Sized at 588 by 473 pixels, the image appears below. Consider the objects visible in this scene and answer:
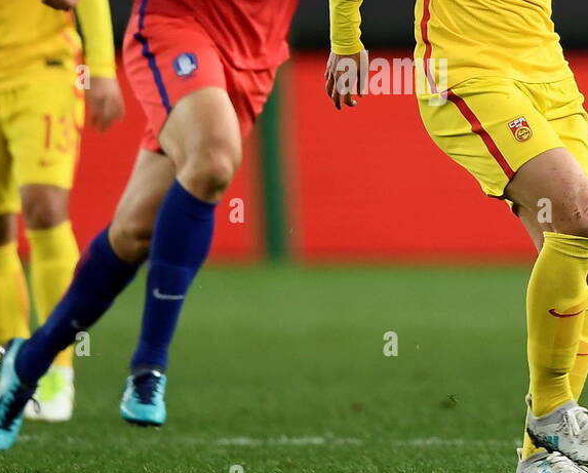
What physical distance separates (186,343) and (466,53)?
27.6 feet

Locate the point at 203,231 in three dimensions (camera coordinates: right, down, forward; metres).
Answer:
(-0.28, -0.02, 12.43)

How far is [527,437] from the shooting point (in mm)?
11109

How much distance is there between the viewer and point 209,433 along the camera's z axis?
1338 centimetres

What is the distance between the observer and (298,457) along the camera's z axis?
12.2 meters

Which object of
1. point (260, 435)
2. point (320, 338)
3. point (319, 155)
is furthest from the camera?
point (319, 155)

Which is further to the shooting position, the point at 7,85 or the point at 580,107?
the point at 7,85

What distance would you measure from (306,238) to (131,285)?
2215 mm

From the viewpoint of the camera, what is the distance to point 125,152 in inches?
1069

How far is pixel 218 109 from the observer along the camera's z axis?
12324 mm

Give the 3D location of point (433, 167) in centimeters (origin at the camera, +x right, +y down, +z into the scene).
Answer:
(95, -47, 2720)

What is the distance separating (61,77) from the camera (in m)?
14.5

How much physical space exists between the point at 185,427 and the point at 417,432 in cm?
81

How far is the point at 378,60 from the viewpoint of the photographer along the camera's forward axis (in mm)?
18512

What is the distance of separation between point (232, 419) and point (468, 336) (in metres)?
5.72

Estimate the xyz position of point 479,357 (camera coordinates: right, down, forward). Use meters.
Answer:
(0.84, 0.55, 18.21)

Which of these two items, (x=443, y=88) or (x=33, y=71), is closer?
(x=443, y=88)

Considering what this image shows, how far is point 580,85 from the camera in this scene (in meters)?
27.1

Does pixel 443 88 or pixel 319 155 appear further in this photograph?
pixel 319 155

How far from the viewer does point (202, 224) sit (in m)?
12.4

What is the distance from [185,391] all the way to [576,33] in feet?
52.3

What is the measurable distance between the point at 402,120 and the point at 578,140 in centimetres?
1612

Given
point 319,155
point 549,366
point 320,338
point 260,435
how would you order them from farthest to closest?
point 319,155
point 320,338
point 260,435
point 549,366
